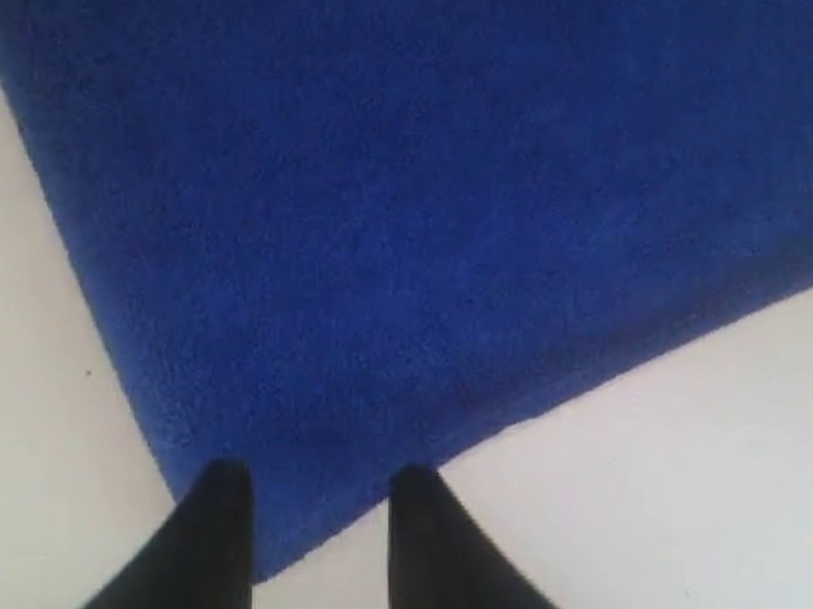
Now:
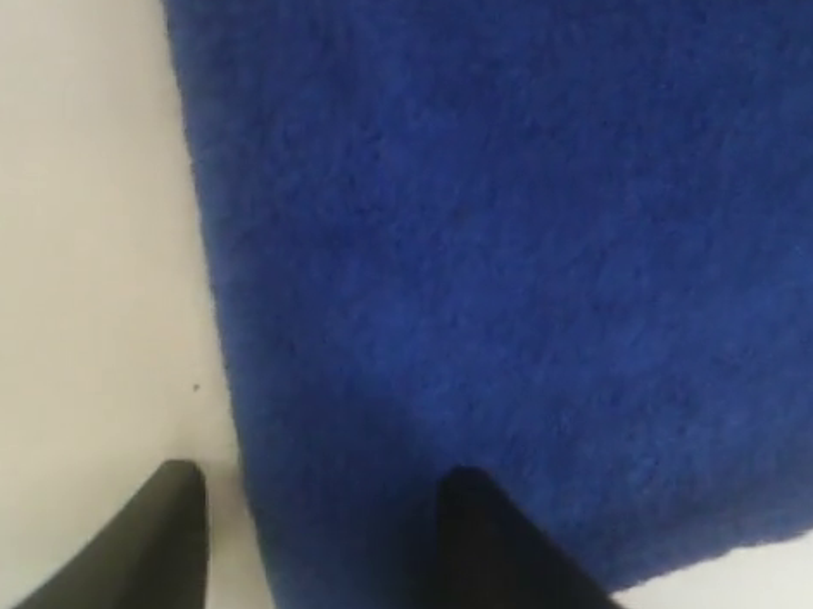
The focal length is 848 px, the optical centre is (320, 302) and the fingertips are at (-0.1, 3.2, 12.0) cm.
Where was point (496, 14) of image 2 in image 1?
[242, 92]
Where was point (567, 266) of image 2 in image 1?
[332, 248]
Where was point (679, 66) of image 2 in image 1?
[380, 105]
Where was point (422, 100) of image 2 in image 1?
[204, 153]
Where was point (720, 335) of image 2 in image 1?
[453, 280]
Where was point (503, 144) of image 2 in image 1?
[267, 173]
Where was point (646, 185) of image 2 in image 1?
[375, 186]
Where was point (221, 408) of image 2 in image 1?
[111, 380]
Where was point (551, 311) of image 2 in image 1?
[329, 281]
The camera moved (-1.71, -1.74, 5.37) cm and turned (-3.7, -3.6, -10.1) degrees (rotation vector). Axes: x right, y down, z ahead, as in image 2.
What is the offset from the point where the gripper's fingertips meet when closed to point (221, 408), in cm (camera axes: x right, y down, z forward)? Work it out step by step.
In image 1: (111, 380)
Lens distortion: small
Corrected for the turn = (111, 380) rotated by (3.7, 3.6, 10.1) degrees = (161, 292)
Parallax in y = 292 - 408 = -116 px
Pixels from centre = 292 - 302 = -10 px
Depth = (focal length * move down - pixels from centre * move ahead) / parallax = (848 * (-1.74) - (-10) * 5.37) / (-116) = (-1475.52 - (-53.7)) / (-116) = -1421.82 / (-116) = 12.3 cm
Right of the camera = (x - centre x) * depth / focal length = (221 - 320) * 12.3 / 848 = -1.4 cm
Down from the camera = (y - centre y) * depth / focal length = (408 - 302) * 12.3 / 848 = 1.5 cm
From the fingertips = (right, down, depth) - fingertips = (-1.4, 1.5, 12.3) - (-0.1, 3.2, 12.0) = (-1.3, -1.7, 0.3) cm
Would the fingertips close on that exact spot? maybe
